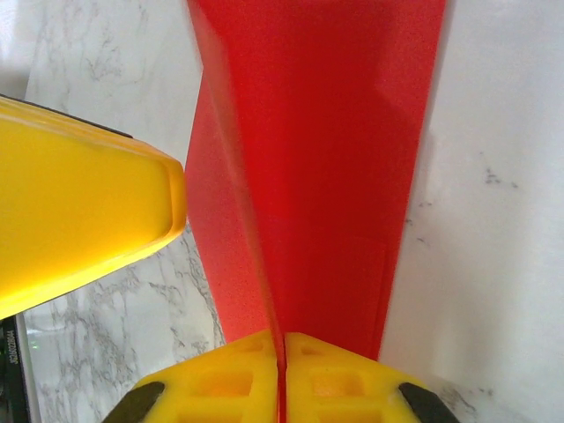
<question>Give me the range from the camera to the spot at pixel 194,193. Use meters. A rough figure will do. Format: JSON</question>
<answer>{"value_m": 0.14}</answer>
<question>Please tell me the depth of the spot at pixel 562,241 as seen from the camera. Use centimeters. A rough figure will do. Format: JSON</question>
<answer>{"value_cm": 6}</answer>
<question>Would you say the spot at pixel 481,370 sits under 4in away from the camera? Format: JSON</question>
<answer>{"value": true}</answer>
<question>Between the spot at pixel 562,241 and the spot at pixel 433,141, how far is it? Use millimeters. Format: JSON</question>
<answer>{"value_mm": 31}</answer>
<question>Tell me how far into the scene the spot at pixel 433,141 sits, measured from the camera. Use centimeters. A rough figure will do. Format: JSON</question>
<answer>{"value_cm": 8}</answer>
